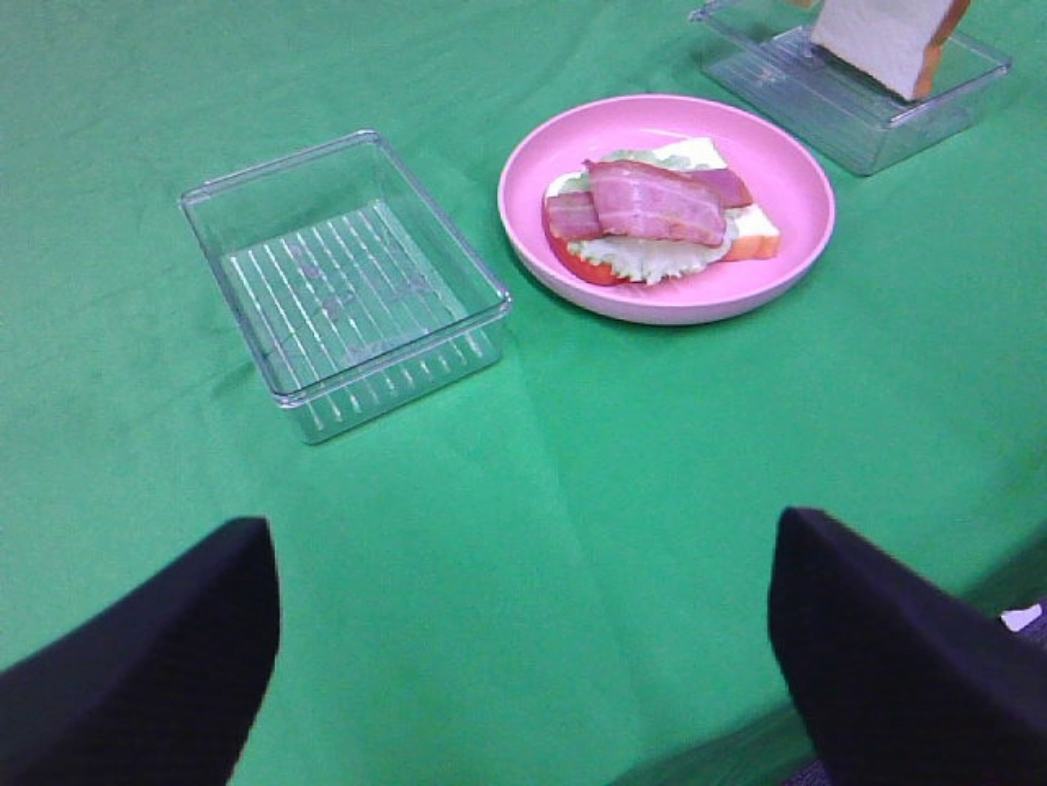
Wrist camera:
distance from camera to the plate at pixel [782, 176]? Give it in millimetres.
About 542 mm from the camera.

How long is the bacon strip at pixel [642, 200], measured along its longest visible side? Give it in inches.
Estimated 3 in.

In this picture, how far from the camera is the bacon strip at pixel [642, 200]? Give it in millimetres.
Roughly 469 mm from the viewpoint.

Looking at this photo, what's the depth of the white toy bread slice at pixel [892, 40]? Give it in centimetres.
61 cm from the camera.

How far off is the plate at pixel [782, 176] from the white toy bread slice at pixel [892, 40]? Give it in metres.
Straight line: 0.17 m.

